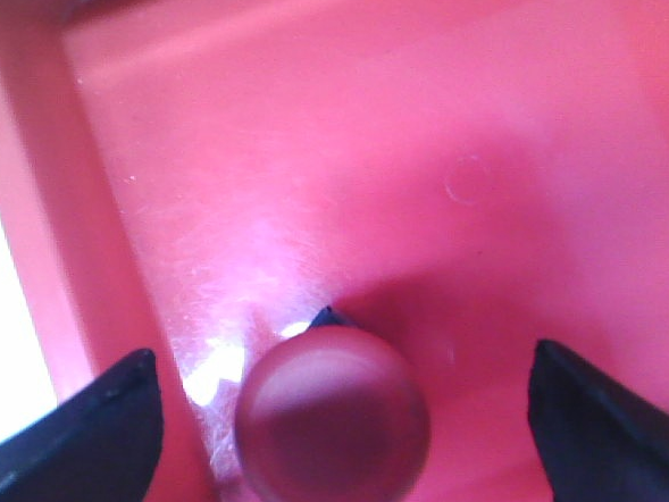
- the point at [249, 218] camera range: 19 centimetres
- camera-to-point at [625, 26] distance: 19 centimetres
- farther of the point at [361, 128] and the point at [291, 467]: the point at [361, 128]
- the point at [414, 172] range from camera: 19 centimetres
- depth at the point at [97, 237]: 18 centimetres
